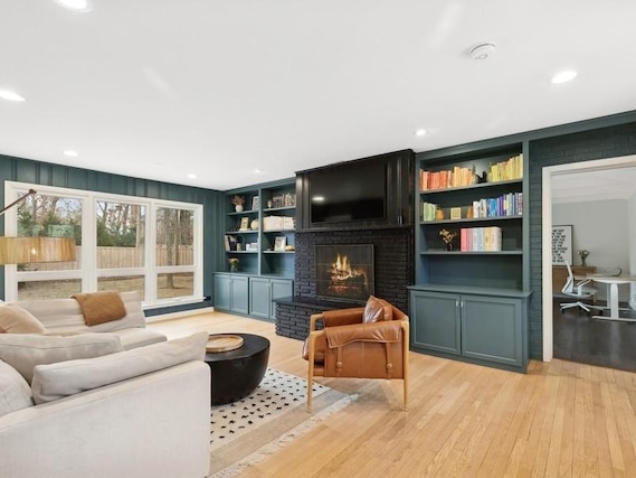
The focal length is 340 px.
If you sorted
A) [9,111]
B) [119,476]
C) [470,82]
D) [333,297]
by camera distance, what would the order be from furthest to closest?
[333,297]
[9,111]
[470,82]
[119,476]

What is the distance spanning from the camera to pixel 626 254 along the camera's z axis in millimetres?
7455

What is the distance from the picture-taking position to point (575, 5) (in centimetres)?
169

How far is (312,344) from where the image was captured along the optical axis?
98.1 inches

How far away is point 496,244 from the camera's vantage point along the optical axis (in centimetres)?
377

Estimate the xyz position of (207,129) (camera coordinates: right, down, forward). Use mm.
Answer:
(-1119, -1108, 3417)

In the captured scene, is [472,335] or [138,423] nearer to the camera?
[138,423]

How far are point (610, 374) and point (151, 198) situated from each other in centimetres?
657

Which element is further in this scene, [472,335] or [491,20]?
[472,335]

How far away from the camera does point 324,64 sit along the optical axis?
7.32 ft

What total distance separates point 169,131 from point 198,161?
1195 millimetres

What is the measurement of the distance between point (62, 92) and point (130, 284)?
3.71 meters

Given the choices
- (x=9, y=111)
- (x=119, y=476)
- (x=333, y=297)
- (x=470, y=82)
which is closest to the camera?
(x=119, y=476)

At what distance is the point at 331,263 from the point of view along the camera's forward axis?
4.90 metres

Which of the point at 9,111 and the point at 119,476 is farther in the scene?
the point at 9,111

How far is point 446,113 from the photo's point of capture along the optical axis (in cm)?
304

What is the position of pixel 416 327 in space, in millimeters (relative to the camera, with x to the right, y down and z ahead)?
(1169, 1049, 4018)

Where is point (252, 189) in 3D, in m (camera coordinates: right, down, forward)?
(-1.25, -0.93, 6.38)

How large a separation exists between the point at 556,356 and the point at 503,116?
107 inches

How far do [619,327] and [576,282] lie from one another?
2288 millimetres

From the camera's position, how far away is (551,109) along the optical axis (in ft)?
9.67

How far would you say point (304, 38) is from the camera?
6.44 feet

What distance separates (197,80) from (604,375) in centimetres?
443
